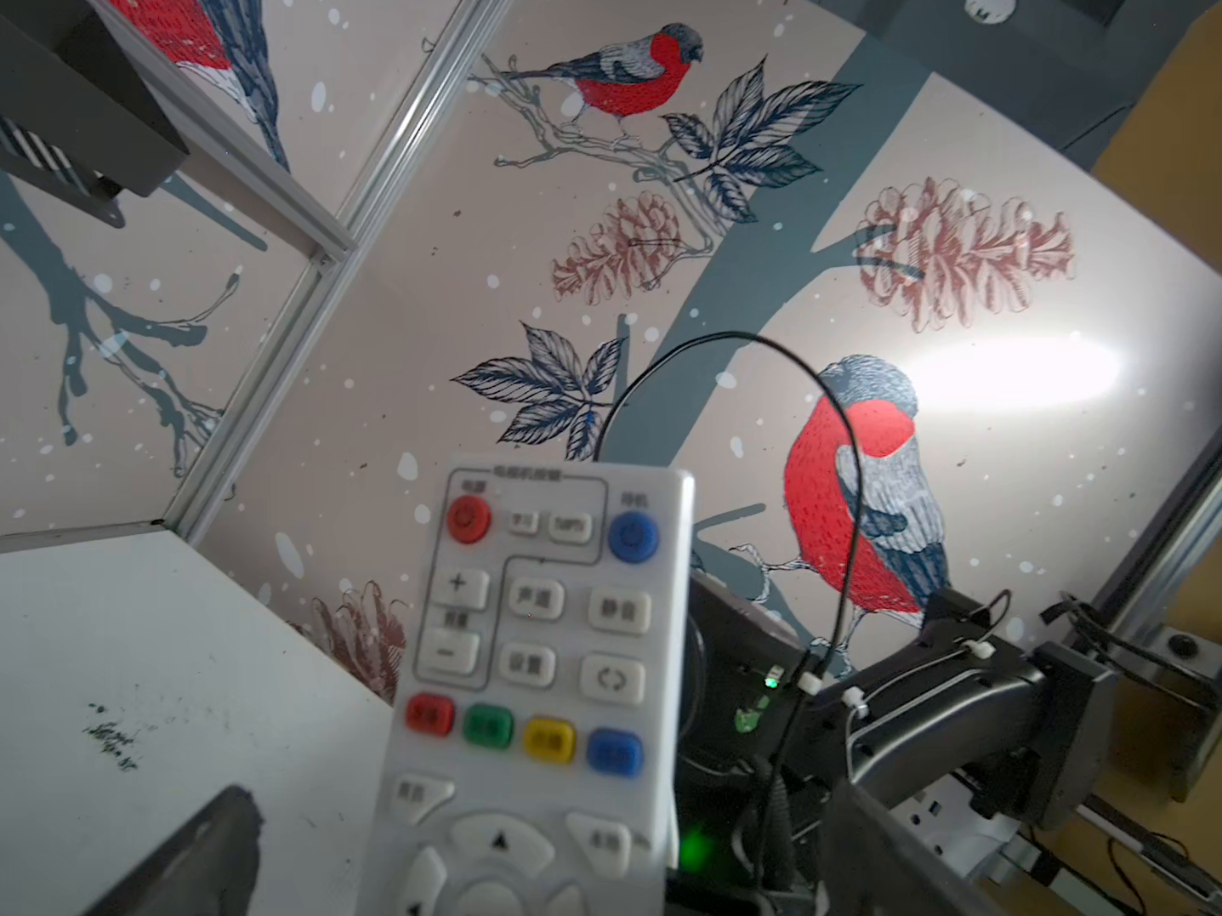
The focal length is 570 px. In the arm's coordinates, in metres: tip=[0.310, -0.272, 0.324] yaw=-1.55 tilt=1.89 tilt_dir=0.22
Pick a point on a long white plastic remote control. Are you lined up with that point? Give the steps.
Long white plastic remote control: pixel (519, 838)
Where the gripper would land if lowered vertically: (530, 812)
Gap right in the picture ≈ -0.001 m
Gap up in the picture ≈ -0.005 m
Picture right, in the arm's axes = (cos(yaw), sin(yaw)) = (cos(-1.55), sin(-1.55)) = (0.021, -1.000)
Picture up, in the arm's axes = (-sin(yaw), cos(yaw)) = (1.000, 0.021)
Move = gap right · picture right + gap up · picture up = -0.001 · (0.021, -1.000) + (-0.005) · (1.000, 0.021) = (-0.005, 0.001) m
Goal = tip + move = (0.310, -0.272) + (-0.005, 0.001) = (0.305, -0.271) m
Length of the move = √((-0.005)² + 0.001²) = 0.005 m
Lined up (within 0.02 m)? 0.005 < 0.02, so yes
